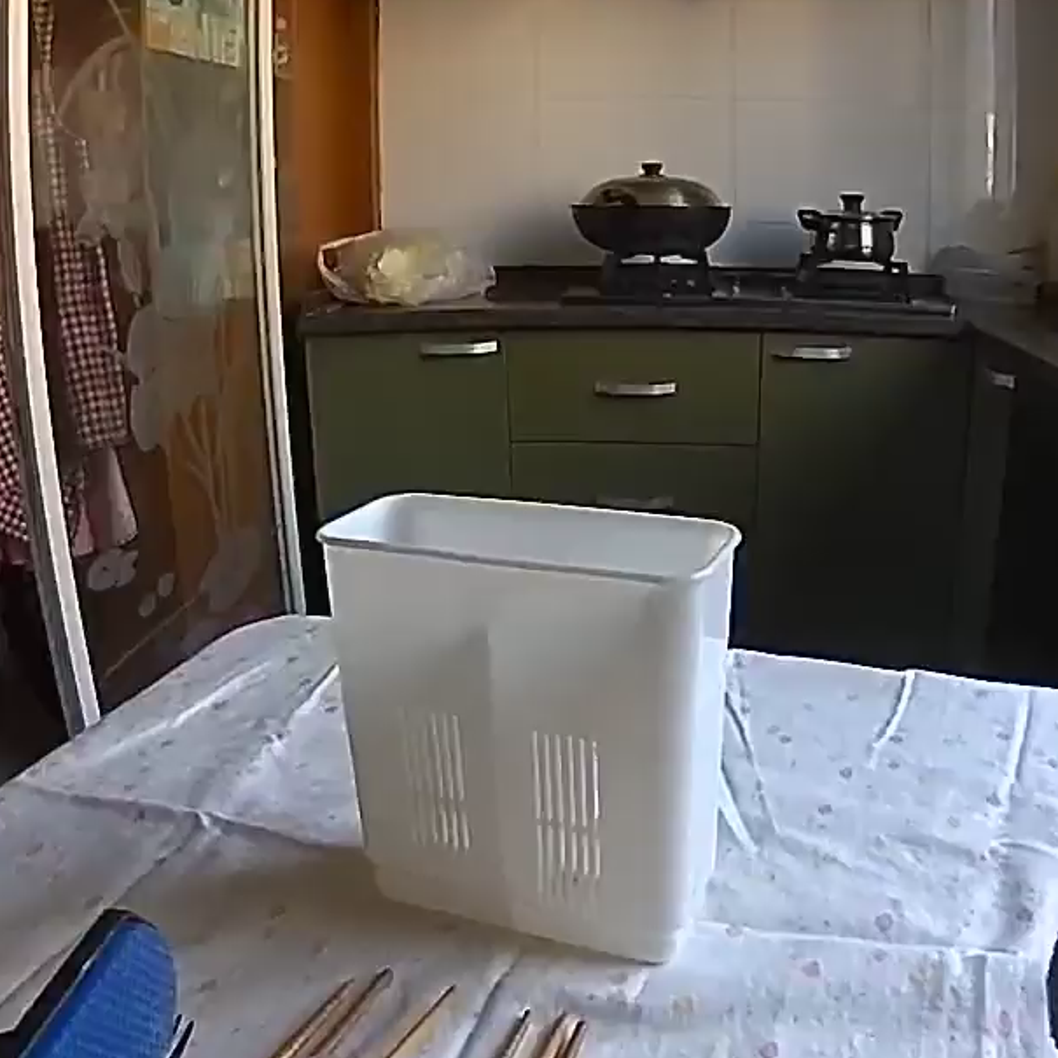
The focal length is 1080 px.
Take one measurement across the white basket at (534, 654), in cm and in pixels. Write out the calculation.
True span ≈ 16.2 cm
Opposite edges: (500, 923), (532, 505)
Span in the image = sqrt((532 - 500)^2 + (923 - 505)^2) = 419 px
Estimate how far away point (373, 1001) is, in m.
0.37
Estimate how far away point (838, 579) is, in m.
2.07
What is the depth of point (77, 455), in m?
1.30
